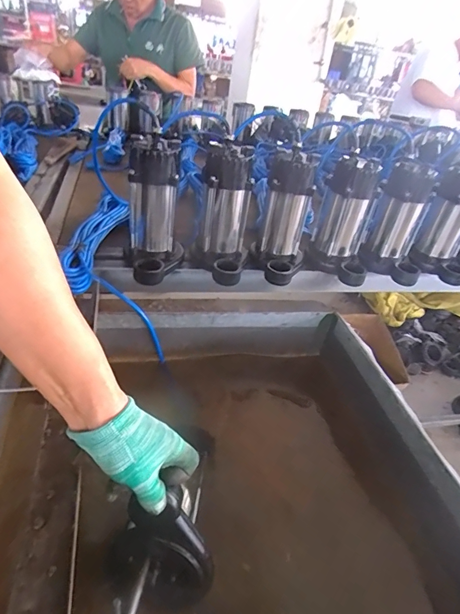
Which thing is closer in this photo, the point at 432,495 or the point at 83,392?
the point at 83,392

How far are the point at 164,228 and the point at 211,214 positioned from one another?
104mm

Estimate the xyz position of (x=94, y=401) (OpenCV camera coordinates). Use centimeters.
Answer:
(-12.5, 8.8, 35.9)

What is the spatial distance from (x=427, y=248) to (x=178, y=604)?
984mm

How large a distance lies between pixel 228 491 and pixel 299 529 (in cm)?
11.4

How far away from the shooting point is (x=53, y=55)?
1.592m

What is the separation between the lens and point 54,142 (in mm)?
1375

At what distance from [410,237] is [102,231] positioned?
0.726 m

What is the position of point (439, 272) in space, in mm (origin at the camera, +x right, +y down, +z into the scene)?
(484, -79, 897)

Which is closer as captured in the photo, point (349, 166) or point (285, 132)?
point (349, 166)

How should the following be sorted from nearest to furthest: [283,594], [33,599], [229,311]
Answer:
[33,599], [283,594], [229,311]

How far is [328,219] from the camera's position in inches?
33.17

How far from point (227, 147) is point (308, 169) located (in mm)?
158

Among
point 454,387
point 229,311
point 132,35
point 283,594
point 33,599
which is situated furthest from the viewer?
point 454,387

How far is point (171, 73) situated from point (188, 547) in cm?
168.5

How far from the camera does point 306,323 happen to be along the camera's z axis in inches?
29.05

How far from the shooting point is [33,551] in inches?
13.45

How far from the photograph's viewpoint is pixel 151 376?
2.327ft

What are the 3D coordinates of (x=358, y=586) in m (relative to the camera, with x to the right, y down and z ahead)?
(0.164, 0.357, 0.495)

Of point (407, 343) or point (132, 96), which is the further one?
point (407, 343)

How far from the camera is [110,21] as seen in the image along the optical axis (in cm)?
147.7

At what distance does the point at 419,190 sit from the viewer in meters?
0.827

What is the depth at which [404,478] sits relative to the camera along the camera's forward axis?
1.778ft
